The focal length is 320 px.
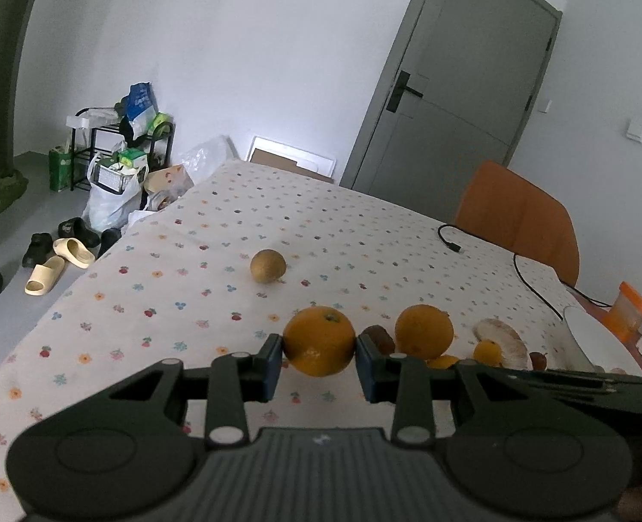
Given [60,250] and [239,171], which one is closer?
[239,171]

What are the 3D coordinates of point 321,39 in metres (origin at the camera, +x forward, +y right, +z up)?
(1.357, 0.002, 1.139)

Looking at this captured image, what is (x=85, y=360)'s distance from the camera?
13.0 cm

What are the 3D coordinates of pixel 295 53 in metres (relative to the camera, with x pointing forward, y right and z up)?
(1.399, -0.131, 1.070)

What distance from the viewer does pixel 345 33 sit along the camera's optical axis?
4.389 feet

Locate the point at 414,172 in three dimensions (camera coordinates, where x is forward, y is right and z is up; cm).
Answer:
(167.9, 51.7, 49.1)

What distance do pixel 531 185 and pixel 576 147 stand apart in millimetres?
724

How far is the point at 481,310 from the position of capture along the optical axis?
323mm

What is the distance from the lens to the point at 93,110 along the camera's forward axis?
1.331 metres

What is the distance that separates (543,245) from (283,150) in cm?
133.4

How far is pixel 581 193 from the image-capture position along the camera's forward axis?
3.334 feet

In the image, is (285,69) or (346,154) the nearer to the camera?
(285,69)

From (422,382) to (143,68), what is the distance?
2041mm

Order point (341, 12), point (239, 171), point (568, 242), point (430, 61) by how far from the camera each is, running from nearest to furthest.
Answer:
point (239, 171) < point (568, 242) < point (341, 12) < point (430, 61)

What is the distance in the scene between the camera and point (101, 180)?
4.211 ft

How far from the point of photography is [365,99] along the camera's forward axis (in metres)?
1.516

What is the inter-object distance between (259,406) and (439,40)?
1815mm

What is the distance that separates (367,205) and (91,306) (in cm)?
41.0

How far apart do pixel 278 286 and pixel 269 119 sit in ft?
5.109

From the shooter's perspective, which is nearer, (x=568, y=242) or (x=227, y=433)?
(x=227, y=433)

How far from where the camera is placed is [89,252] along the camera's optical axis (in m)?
1.152

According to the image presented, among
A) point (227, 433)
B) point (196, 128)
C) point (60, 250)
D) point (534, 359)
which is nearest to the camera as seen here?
point (227, 433)

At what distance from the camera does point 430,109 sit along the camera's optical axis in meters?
1.504
